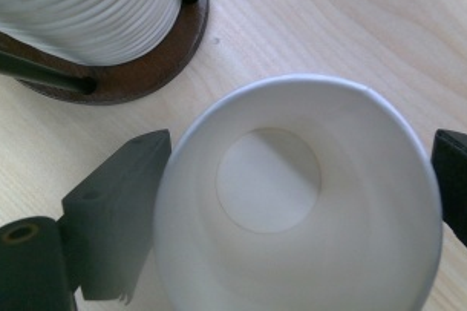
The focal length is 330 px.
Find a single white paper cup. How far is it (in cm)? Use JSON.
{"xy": [293, 212], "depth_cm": 16.9}
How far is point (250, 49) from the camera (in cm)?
17.4
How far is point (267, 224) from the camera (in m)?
0.168
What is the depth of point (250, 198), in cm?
16.7
